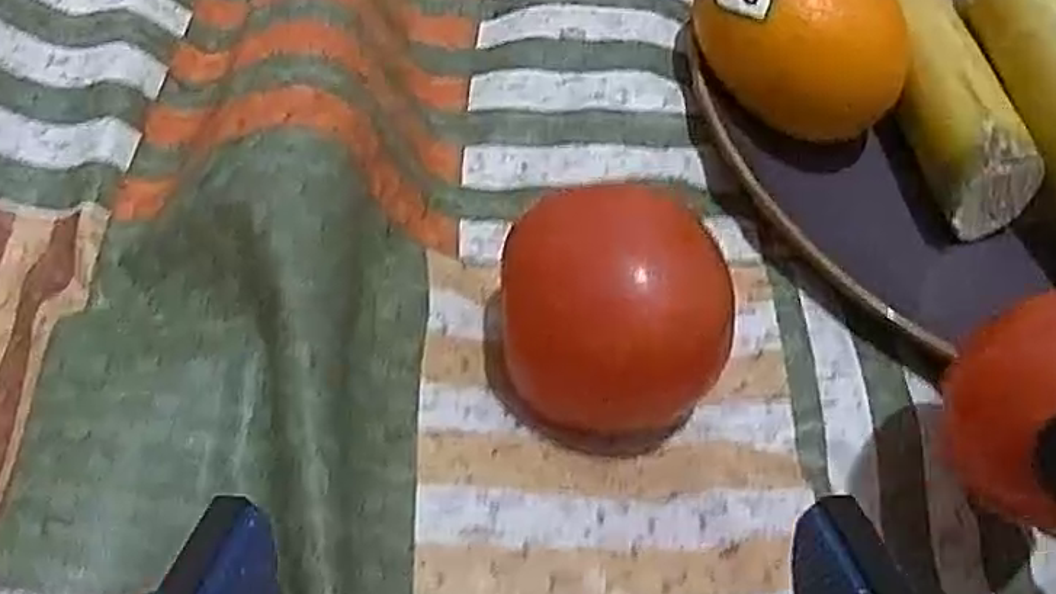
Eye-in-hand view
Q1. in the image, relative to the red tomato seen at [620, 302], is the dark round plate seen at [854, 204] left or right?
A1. right

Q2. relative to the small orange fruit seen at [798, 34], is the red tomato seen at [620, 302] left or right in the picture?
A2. left

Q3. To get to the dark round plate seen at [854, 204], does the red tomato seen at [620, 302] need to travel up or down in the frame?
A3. up

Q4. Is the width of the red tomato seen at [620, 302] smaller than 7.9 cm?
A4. yes

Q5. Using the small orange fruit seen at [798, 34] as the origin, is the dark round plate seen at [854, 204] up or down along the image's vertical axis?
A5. down

